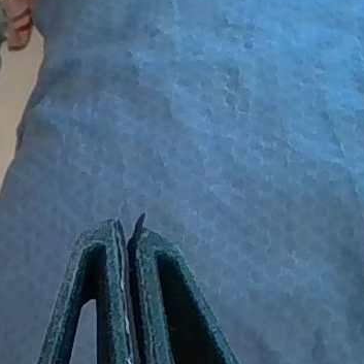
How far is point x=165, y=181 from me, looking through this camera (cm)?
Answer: Roughly 31.5 centimetres
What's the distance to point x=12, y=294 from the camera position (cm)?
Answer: Roughly 29.7 centimetres
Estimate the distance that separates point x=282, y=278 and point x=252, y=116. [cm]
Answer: Roughly 8.2 centimetres
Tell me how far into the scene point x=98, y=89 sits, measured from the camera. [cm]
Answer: Roughly 34.0 centimetres
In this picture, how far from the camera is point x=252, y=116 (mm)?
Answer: Roughly 338 millimetres
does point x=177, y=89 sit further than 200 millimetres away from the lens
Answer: Yes
